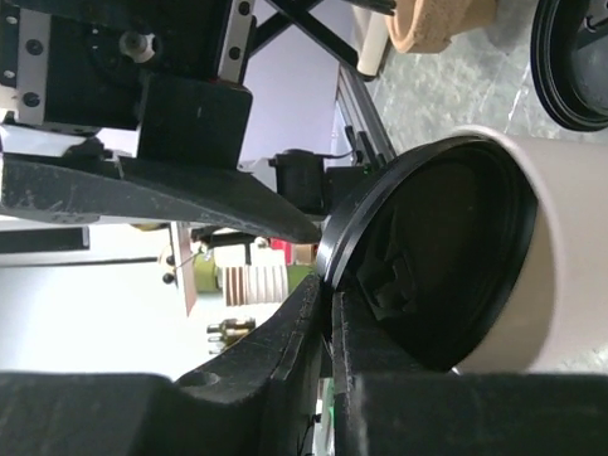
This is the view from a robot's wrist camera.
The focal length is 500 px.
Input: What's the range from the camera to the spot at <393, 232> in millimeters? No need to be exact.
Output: 150 mm.
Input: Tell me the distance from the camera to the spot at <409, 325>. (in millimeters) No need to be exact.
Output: 163 mm.
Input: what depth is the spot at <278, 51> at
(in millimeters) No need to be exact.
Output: 848 mm.
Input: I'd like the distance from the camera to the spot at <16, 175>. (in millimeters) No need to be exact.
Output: 194 mm.
